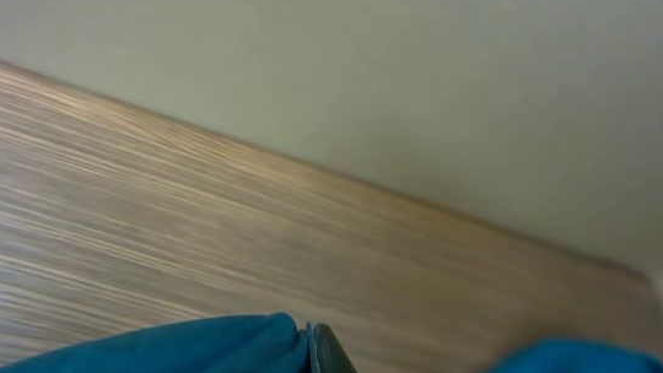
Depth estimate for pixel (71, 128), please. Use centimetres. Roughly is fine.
22 centimetres from the camera.

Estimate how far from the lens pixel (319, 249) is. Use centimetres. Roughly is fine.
Around 26 centimetres.

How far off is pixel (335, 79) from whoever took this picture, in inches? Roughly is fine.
Roughly 9 inches from the viewpoint.

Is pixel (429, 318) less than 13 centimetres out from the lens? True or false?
false

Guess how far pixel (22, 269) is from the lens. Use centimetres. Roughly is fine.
I'd say 17 centimetres.

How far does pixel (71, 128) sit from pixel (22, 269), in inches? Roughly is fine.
Straight line: 3 inches.

